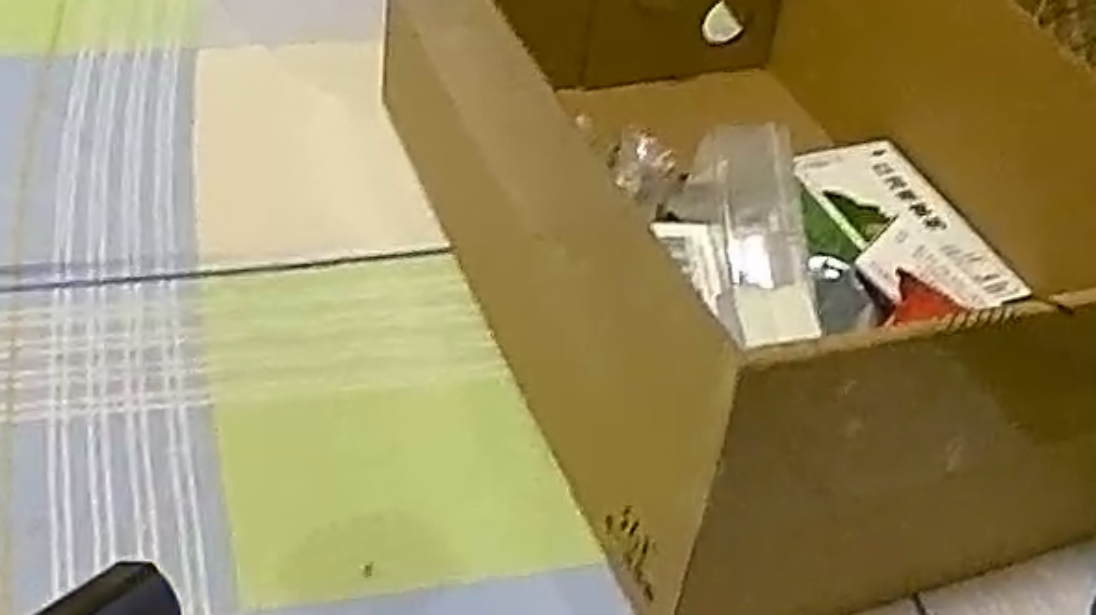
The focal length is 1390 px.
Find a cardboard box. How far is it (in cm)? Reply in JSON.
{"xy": [753, 487], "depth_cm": 37.9}
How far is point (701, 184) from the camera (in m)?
0.487
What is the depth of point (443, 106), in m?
0.549
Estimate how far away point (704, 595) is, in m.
0.403
